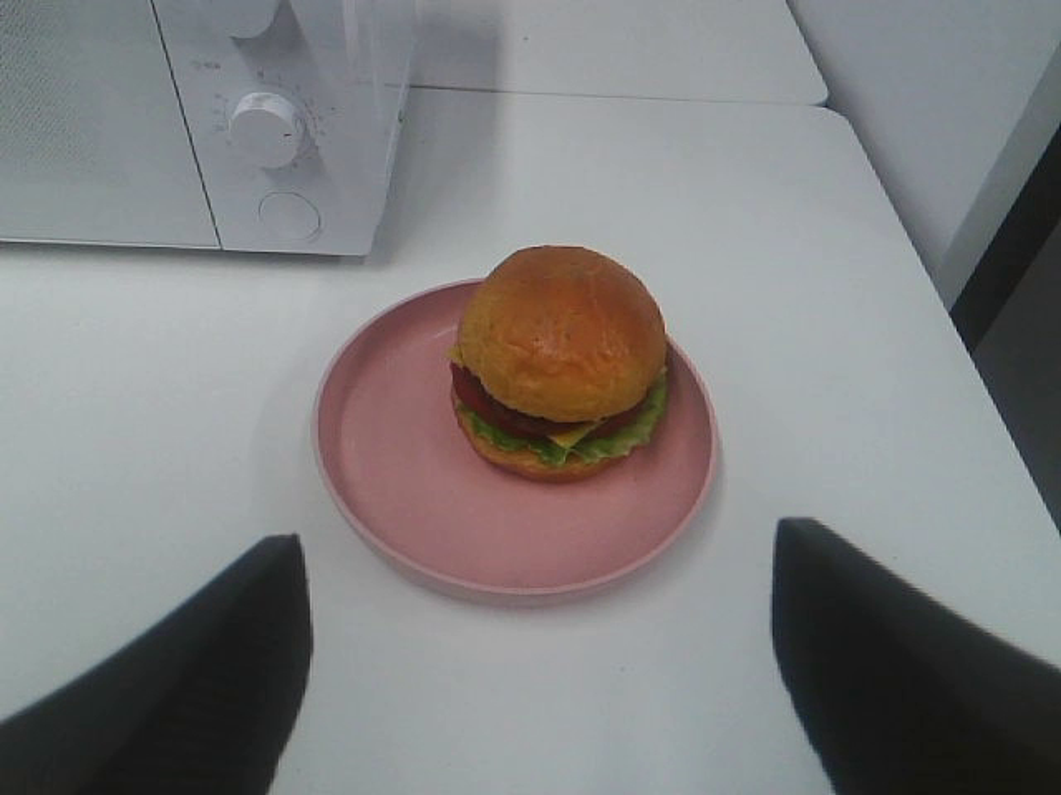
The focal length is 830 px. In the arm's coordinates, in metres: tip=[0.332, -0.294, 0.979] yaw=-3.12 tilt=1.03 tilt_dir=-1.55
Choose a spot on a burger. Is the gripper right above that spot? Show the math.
Burger: at (562, 358)
Going straight down, the gripper lands: below the image
Gap right in the image ≈ 0.020 m
Gap up in the image ≈ 0.181 m
Image right, in the arm's axes = (cos(yaw), sin(yaw)) = (cos(-3.12), sin(-3.12)) = (-1.000, -0.022)
Image up, in the arm's axes = (-sin(yaw), cos(yaw)) = (0.022, -1.000)
Move = gap right × image right + gap up × image up = 0.020 × (-1.000, -0.022) + 0.181 × (0.022, -1.000) = (-0.016, -0.181) m
New position = tip + move = (0.332, -0.294) + (-0.016, -0.181) = (0.316, -0.475) m
Length of the move = √((-0.016)² + (-0.181)²) = 0.182 m
Lined up (within 0.02 m)? 0.182 ≥ 0.02, so no
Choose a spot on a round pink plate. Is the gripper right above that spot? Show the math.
Round pink plate: at (400, 481)
Going straight down, the gripper lands: below the image
Gap right in the image ≈ -0.057 m
Gap up in the image ≈ 0.163 m
Image right, in the arm's axes = (cos(yaw), sin(yaw)) = (cos(-3.12), sin(-3.12)) = (-1.000, -0.022)
Image up, in the arm's axes = (-sin(yaw), cos(yaw)) = (0.022, -1.000)
Move = gap right × image right + gap up × image up = -0.057 × (-1.000, -0.022) + 0.163 × (0.022, -1.000) = (0.061, -0.162) m
New position = tip + move = (0.332, -0.294) + (0.061, -0.162) = (0.393, -0.456) m
Length of the move = √(0.061² + (-0.162)²) = 0.173 m
Lined up (within 0.02 m)? 0.173 ≥ 0.02, so no
